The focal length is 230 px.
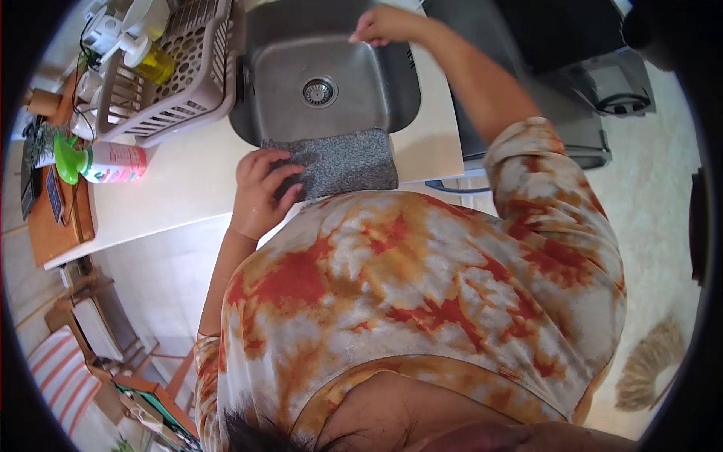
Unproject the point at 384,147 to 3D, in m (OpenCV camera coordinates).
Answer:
(0.052, -0.142, 0.397)

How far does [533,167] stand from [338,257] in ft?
0.70

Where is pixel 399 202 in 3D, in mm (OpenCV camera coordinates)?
(40, -21, 204)

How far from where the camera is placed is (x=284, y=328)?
16.2cm

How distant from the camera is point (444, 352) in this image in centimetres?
12.3

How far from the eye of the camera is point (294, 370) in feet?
0.46

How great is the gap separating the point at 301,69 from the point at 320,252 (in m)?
0.58

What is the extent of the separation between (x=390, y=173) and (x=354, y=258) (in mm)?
256

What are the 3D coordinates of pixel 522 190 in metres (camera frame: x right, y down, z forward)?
(0.164, -0.035, 0.181)

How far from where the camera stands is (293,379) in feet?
0.44

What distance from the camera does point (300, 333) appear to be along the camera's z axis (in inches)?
6.26

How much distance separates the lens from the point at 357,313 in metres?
0.16

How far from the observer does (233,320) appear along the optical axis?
7.05 inches

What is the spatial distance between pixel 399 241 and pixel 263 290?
0.401 ft

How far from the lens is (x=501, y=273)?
5.54 inches

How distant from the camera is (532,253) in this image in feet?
0.46

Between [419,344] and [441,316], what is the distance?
0.02 metres
